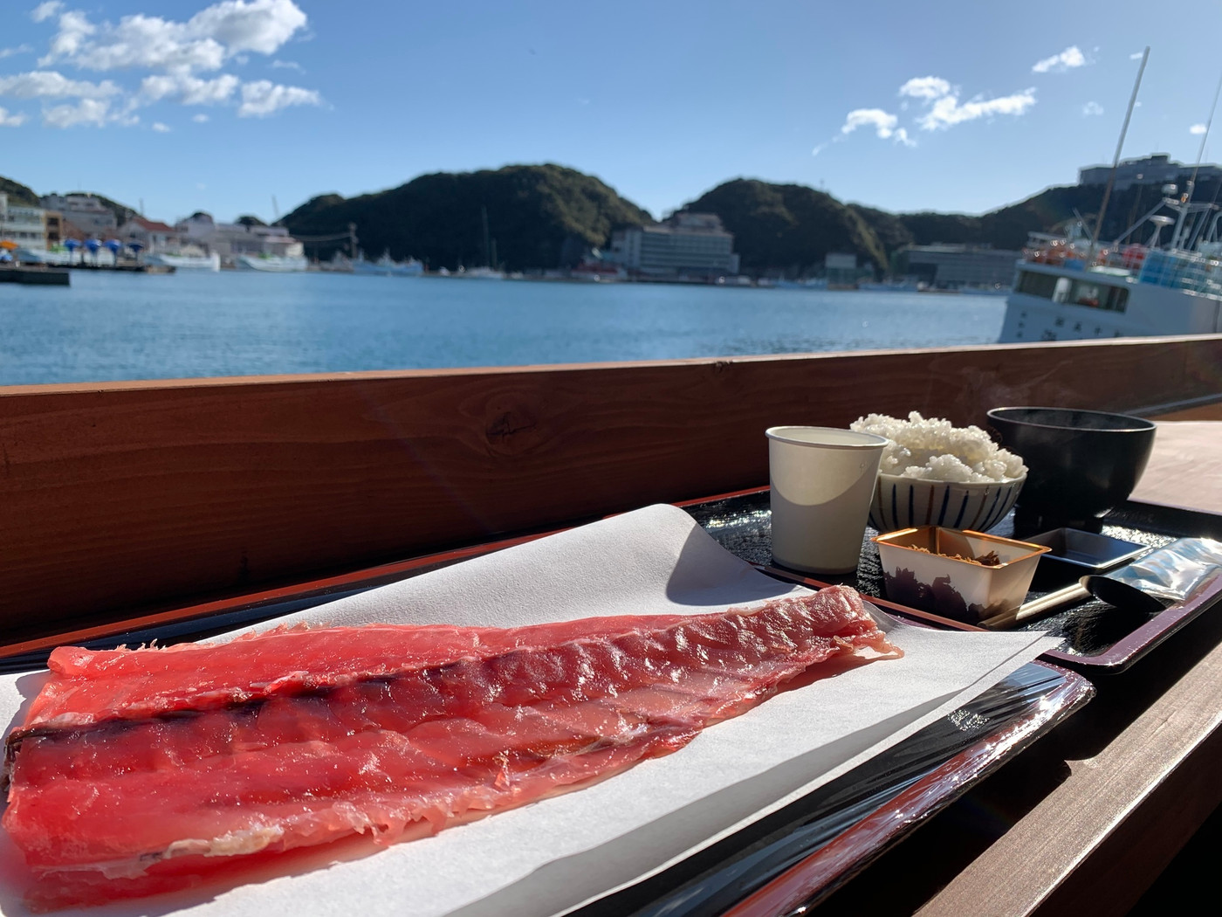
Prompt: Please verify whether the lens is less than 930 millimetres from the bowl of rice near (940, 474).
Options: Yes | No
Response: Yes

Prompt: How far does the white paper cup lie from the point of view of this shot?
Options: 1028 millimetres | 534 millimetres
Response: 534 millimetres

Prompt: distance camera the striped ceramic bowl near (940, 503)
Options: 579 millimetres | 292 millimetres
Response: 579 millimetres

Prompt: Can you tell how far the small square dish near (957, 571) is from the camera?
Options: 231 millimetres | 2088 millimetres | 482 millimetres | 1003 millimetres
Response: 482 millimetres

Prompt: Please estimate how far the raw red fish slice near (275, 664) lies from the white paper cup near (821, 495).
Options: 186 millimetres | 300 millimetres
Response: 300 millimetres

Prompt: Taking depth into account, what's the distance between the small square dish near (957, 571) and the black lacquer bowl near (1074, 458)?
Options: 575 millimetres | 206 millimetres | 344 millimetres | 123 millimetres
Response: 206 millimetres

